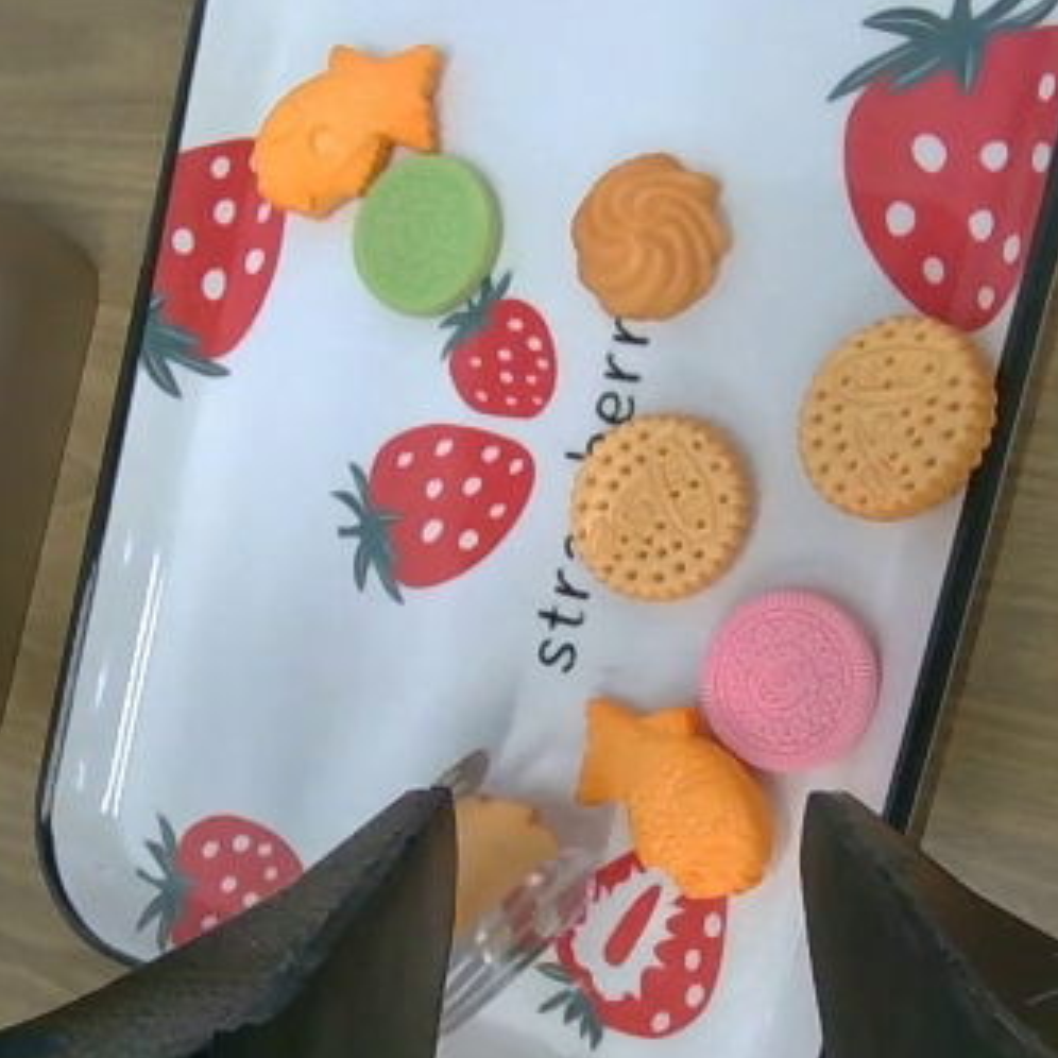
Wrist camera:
[request] In a left-right flipped copy of this picture, which side would the pink disc seen at x=788, y=683 be on relative to the green disc seen at x=428, y=231, left or right?
[reply] left
[request] If this photo were mirrored left to right, would the part of the shallow rectangular box seen at x=4, y=333 end up on the left half?
[reply] no
[request] A horizontal scan of the image sees the green disc seen at x=428, y=231 before the pink disc seen at x=788, y=683. At which edge, right or left, does the scan finish?
[reply] right
